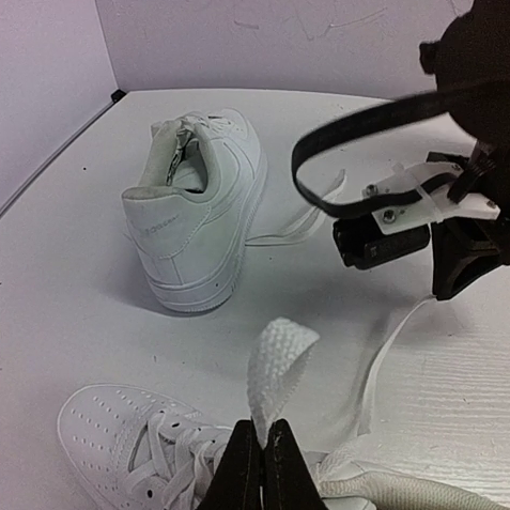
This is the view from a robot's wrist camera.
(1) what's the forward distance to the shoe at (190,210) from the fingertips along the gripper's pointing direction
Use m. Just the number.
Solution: 0.157
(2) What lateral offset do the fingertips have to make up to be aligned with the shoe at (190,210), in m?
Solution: left 0.049
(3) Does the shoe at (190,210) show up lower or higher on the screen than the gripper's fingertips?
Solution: higher
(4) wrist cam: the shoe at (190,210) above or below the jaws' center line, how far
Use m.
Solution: up 0.009
